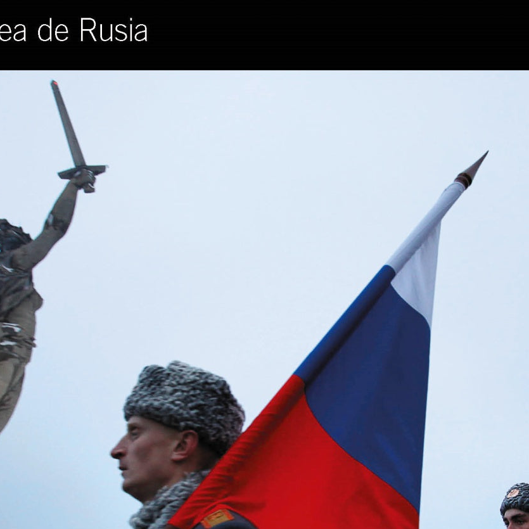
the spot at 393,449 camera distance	2.90 meters
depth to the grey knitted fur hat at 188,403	2.90 meters
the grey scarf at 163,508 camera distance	2.73 meters
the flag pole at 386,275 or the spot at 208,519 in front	the spot at 208,519
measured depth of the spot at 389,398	2.96 meters
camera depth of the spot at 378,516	2.79 meters
